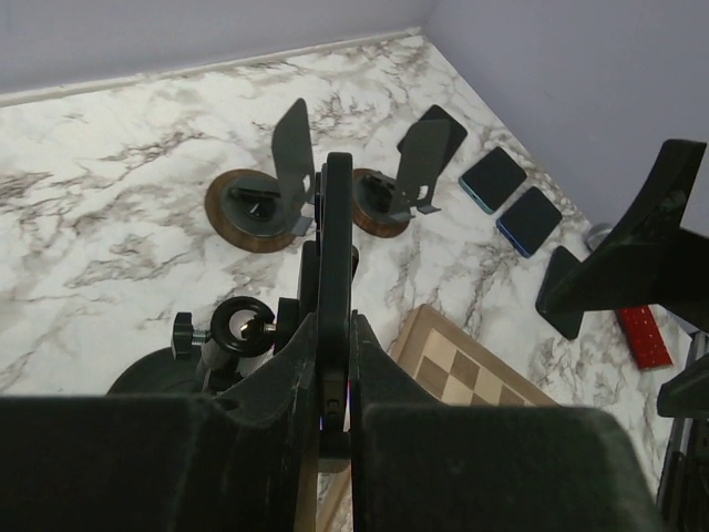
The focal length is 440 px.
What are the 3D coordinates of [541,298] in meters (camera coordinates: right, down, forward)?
(0.242, 0.036, 0.569)

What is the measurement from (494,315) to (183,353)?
1.337 ft

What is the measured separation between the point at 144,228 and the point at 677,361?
0.764 meters

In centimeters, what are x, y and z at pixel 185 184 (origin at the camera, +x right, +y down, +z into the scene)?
(-15.9, -8.0, 40.1)

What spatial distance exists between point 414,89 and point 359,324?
0.626 metres

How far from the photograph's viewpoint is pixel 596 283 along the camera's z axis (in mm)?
256

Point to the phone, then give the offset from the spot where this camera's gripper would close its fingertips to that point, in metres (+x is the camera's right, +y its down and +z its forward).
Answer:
[336, 222], offset (0.000, -0.033, -0.021)

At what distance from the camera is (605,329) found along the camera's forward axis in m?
0.615

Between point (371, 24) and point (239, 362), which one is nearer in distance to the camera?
point (239, 362)

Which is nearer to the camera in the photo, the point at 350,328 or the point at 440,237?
the point at 350,328

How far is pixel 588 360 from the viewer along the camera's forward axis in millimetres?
565

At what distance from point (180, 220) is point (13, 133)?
0.142 m

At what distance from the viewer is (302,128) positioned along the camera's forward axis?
0.360 meters

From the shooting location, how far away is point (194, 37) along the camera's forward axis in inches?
17.99

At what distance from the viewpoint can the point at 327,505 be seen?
12.51 inches

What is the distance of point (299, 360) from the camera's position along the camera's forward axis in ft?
0.331

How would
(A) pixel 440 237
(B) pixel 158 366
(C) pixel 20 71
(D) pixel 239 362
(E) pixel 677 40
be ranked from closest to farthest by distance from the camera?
(D) pixel 239 362 → (B) pixel 158 366 → (C) pixel 20 71 → (A) pixel 440 237 → (E) pixel 677 40

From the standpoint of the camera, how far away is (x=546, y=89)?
727 mm
